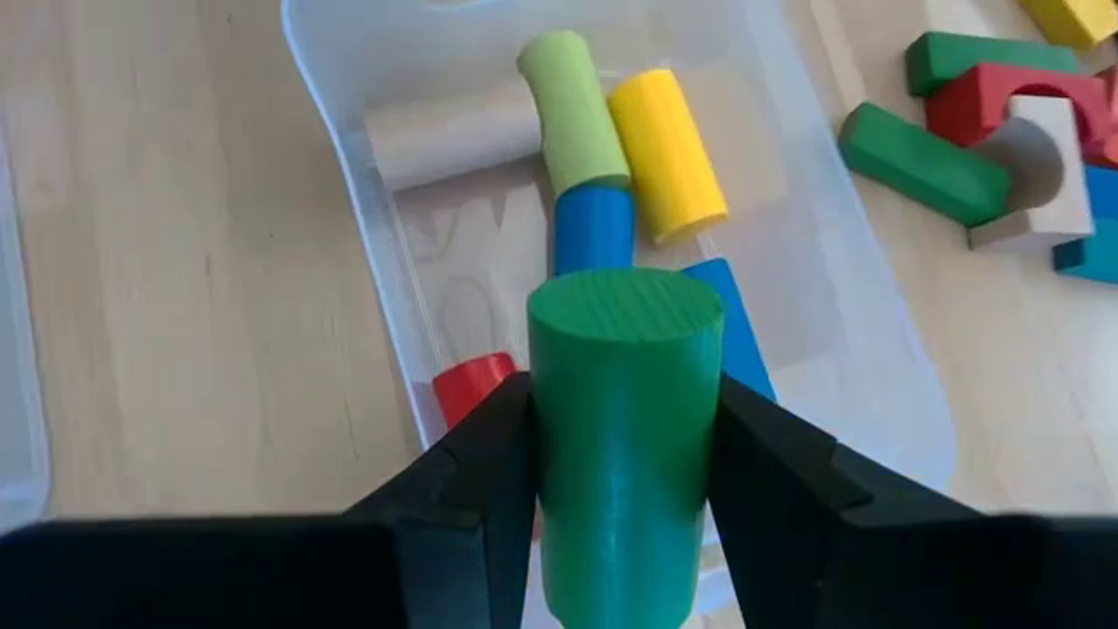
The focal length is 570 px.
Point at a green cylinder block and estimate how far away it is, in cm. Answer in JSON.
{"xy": [622, 322], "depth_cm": 8.0}
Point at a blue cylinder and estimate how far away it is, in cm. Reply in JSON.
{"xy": [596, 229], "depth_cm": 20.4}
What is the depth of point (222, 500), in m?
0.201
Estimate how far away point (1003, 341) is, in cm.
25.3
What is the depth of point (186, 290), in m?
0.212
